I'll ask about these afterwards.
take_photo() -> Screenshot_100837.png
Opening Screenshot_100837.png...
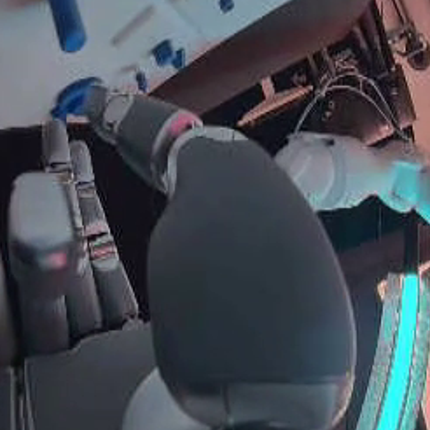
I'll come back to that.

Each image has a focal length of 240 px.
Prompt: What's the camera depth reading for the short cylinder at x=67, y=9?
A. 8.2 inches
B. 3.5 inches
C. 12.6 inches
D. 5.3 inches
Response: B

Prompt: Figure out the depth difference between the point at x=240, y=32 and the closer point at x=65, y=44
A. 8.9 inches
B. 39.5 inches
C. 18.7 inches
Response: A

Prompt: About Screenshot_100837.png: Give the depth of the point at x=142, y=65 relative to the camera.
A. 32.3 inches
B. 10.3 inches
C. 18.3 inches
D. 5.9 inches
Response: B

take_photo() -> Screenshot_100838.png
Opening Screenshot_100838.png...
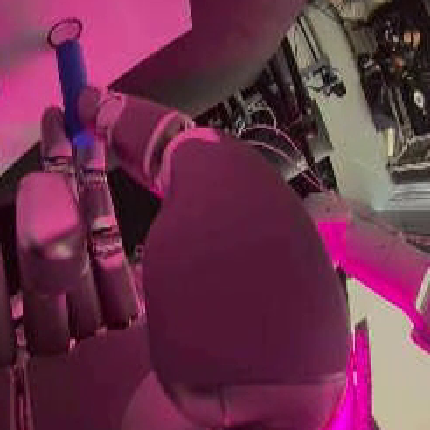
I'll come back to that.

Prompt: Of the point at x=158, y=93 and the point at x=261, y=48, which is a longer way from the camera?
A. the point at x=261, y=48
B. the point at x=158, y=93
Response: A

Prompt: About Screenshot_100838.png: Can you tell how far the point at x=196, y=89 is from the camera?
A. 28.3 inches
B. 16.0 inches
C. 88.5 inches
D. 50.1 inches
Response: B

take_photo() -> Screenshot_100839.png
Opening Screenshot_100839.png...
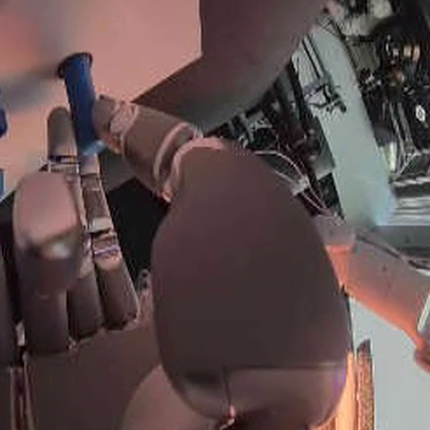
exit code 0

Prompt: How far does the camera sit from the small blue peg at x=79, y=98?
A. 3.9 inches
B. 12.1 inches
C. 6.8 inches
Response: A

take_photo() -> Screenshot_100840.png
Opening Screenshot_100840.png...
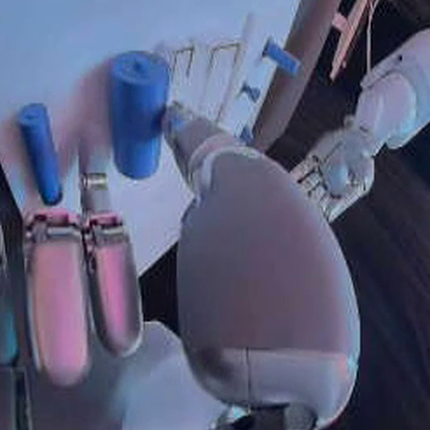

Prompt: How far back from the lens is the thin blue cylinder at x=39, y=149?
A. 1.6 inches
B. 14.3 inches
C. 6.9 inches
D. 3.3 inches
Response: D

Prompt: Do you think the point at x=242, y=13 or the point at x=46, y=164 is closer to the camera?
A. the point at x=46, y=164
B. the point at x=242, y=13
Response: A

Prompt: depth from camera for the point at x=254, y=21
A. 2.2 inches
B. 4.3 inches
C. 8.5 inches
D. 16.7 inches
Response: C

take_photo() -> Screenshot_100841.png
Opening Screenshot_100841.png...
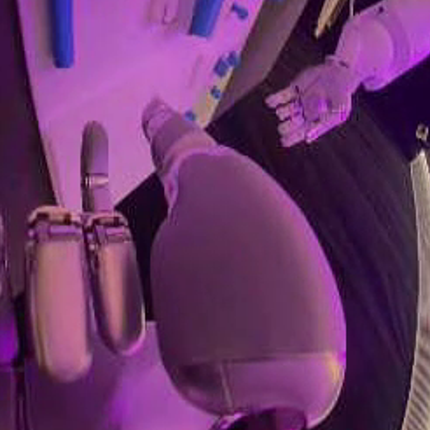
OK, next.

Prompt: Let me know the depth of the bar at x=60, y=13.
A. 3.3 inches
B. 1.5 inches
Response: A

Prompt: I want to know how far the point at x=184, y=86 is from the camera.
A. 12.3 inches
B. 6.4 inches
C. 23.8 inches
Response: A

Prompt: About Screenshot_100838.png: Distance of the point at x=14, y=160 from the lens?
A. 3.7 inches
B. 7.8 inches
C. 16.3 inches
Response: B

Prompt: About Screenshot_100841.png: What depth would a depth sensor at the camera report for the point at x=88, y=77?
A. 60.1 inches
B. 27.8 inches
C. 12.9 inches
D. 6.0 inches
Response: D

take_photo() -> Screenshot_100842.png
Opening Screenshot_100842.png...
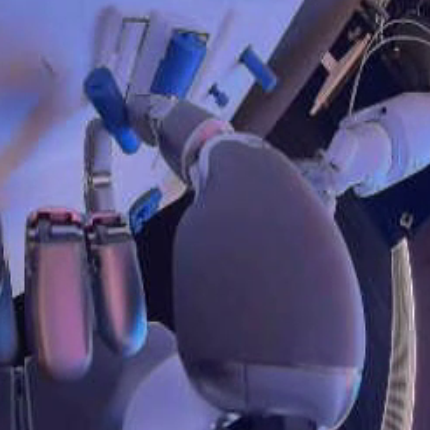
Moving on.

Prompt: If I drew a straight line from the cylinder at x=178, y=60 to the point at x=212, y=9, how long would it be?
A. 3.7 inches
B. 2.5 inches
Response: B

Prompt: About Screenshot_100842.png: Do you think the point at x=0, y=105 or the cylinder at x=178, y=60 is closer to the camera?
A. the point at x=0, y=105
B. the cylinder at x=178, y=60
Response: A

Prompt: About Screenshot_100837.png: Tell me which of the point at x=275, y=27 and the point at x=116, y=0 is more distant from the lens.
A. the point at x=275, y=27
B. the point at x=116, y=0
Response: A

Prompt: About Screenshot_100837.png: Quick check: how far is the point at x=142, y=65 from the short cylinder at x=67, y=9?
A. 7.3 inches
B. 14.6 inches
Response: A

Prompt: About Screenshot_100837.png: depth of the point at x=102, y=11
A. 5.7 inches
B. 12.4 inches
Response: A

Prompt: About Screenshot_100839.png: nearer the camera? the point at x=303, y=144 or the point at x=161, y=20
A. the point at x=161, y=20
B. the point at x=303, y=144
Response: A

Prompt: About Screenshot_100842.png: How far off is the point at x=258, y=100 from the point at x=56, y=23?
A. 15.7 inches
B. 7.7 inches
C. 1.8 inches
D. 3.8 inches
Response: A

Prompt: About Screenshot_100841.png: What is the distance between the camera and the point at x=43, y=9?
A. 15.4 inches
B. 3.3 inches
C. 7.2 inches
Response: B

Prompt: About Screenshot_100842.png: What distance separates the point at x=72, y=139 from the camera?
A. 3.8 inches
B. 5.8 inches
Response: B

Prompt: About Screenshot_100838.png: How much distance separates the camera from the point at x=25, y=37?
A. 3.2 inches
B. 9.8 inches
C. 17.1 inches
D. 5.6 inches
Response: A

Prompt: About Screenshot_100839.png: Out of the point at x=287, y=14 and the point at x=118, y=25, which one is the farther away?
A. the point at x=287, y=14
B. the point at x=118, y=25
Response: A

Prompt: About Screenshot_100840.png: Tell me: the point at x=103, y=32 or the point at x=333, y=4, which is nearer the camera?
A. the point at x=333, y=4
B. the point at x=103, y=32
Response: B

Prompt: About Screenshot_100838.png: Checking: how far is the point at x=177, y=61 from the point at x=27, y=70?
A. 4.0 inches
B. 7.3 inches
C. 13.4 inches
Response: B

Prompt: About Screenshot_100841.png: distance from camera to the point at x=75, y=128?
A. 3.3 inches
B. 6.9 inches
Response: B

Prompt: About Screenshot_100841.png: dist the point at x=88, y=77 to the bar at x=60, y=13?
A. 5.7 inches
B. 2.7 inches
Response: B

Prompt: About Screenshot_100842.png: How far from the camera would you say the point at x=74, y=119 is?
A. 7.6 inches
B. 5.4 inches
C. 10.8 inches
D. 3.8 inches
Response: B

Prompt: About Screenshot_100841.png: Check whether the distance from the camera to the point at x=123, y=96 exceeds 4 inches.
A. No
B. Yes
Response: B

